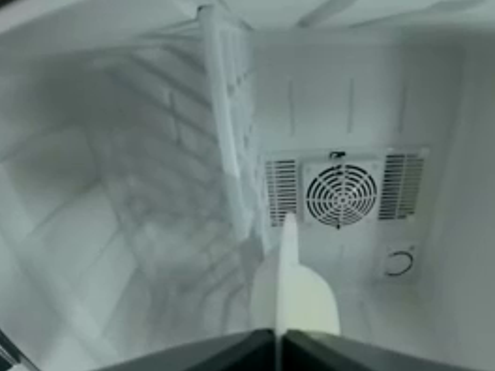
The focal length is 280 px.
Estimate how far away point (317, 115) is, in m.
0.276
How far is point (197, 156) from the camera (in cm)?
29.5
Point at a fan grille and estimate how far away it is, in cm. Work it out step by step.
Location: (342, 193)
Opposite edges: (306, 195), (375, 195)
Apparent span = 375 − 306 = 69 px
Physical span ≈ 8.0 cm
Distance from the camera = focal length × physical span ÷ apparent span = 280 × 8.0 ÷ 69 = 32.5 cm
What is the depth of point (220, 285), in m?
0.393
